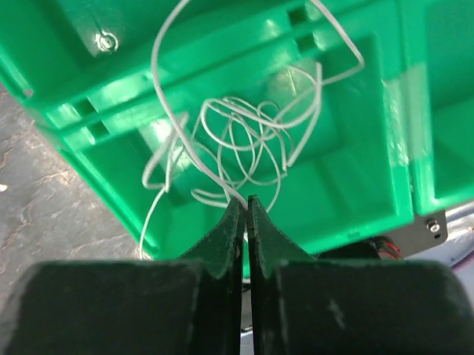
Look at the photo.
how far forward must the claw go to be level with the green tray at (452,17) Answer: 11 centimetres.
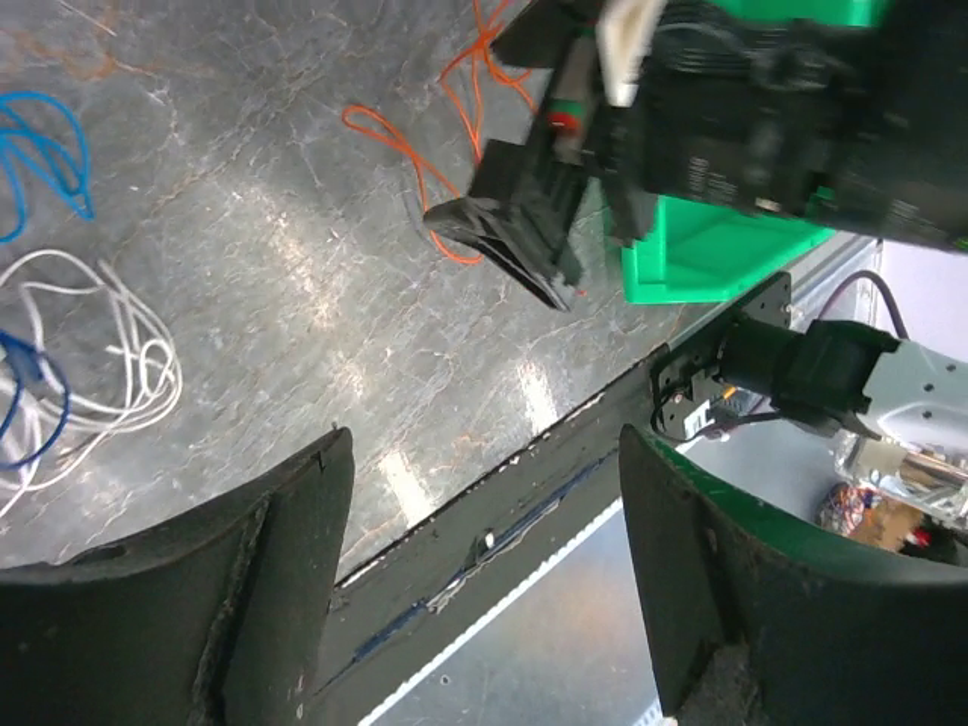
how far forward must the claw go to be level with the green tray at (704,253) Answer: 28 centimetres.
